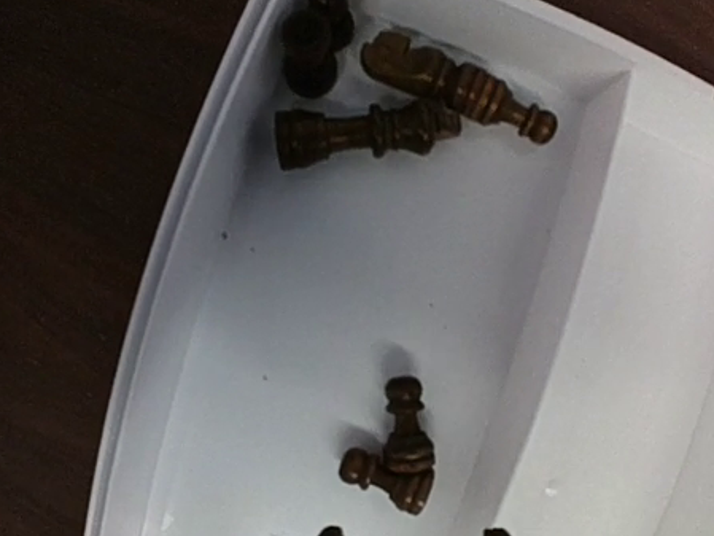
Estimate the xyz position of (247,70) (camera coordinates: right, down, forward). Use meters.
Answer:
(-0.029, -0.051, 0.131)

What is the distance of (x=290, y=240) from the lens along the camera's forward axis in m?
0.163

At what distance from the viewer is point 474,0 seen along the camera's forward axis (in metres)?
0.134

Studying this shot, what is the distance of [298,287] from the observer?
0.535ft

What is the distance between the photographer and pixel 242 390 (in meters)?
0.161

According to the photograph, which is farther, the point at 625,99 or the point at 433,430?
the point at 433,430

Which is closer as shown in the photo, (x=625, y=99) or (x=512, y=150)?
(x=625, y=99)

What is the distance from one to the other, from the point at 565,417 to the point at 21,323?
0.190 m

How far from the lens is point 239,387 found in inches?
6.35

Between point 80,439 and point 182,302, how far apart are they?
70mm

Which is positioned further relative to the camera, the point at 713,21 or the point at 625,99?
the point at 713,21

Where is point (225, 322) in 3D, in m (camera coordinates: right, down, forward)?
(-0.041, 0.017, 0.162)

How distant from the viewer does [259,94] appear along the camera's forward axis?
0.489 feet

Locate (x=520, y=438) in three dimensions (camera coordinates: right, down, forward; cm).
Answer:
(4.5, 4.8, 14.0)

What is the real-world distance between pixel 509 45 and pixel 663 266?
0.303 feet

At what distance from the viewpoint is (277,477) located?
0.160 metres

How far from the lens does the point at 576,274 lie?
0.451 feet

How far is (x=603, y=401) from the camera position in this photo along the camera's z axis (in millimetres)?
163

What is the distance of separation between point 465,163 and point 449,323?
0.167 ft

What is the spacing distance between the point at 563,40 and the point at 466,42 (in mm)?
33

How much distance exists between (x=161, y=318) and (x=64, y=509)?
0.317 feet
